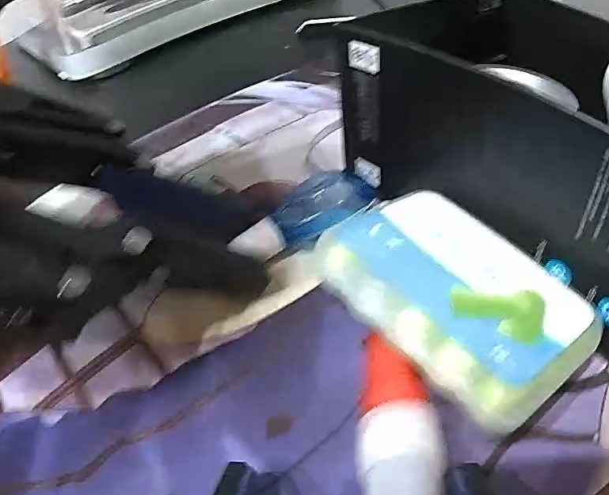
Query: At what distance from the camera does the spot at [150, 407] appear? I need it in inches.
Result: 6
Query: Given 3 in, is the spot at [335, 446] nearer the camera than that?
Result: nope
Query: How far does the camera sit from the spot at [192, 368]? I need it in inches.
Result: 6
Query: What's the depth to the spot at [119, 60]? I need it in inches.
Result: 14
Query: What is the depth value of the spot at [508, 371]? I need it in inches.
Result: 4
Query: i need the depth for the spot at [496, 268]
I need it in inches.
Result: 5
